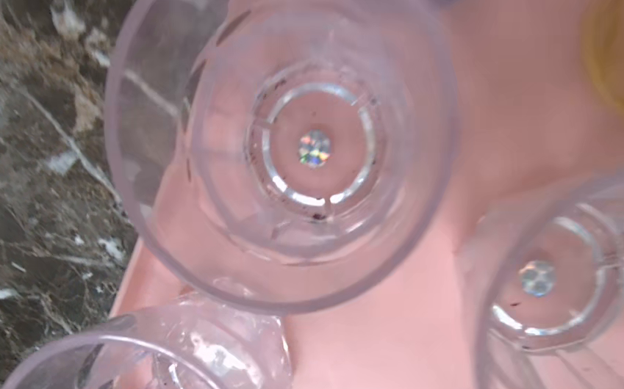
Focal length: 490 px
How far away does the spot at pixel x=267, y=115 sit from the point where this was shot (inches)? Somewhere near 8.1 in.
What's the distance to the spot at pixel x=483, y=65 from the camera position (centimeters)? The spot at pixel x=483, y=65 sits about 19.5 cm away.
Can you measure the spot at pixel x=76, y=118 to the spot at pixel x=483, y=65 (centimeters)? 17.1 cm
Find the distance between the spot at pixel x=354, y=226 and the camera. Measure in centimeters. 20.3 cm or so.
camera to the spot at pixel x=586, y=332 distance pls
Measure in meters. Somewhere near 0.194 m.
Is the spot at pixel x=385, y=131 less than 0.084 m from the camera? No.
